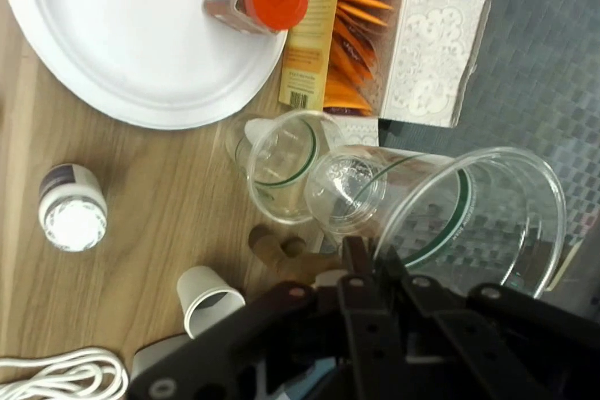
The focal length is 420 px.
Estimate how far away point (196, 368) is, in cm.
9.0
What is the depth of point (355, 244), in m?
0.158
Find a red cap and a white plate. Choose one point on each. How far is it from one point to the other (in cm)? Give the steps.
Red cap: at (274, 17), depth ≈ 28.5 cm
White plate: at (150, 60), depth ≈ 35.6 cm
Gap in the image plane ≈ 10.9 cm
Depth gap = 35.6 − 28.5 = 7.1 cm
Distance = √(gap in the image plane² + depth gap²) = √(10.9² + 7.1²) = 13.0 cm
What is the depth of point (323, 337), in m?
0.122
